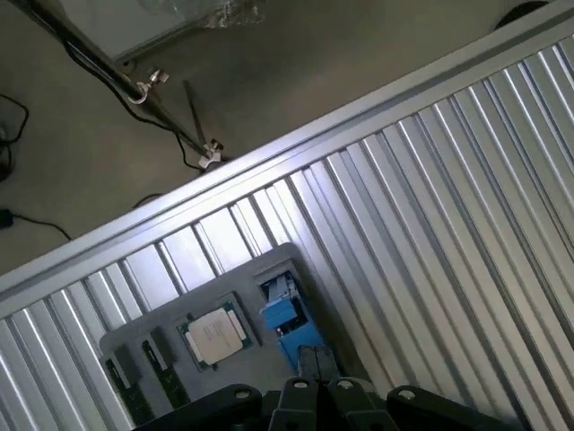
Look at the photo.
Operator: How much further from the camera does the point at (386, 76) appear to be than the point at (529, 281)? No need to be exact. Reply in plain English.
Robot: My estimate is 86 cm.
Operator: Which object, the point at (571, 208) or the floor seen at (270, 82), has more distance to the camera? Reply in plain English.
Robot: The floor seen at (270, 82), it's more distant.
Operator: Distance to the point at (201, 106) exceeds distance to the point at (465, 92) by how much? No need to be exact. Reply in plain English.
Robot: 83 cm, approximately.
